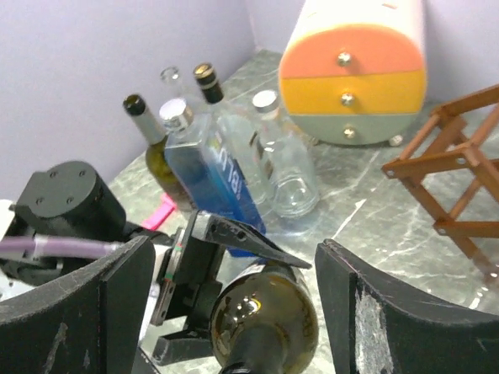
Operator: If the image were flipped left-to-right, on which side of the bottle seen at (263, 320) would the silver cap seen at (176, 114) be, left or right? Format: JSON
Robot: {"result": "right"}
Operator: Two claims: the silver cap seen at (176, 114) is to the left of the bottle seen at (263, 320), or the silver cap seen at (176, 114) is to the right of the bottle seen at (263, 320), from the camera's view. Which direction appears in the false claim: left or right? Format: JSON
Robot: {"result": "right"}
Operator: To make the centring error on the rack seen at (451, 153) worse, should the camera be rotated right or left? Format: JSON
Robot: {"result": "left"}
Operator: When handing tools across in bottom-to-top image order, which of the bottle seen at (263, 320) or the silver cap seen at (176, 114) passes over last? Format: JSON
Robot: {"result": "the silver cap"}
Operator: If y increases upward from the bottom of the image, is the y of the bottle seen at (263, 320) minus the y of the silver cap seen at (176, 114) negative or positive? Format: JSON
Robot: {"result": "negative"}
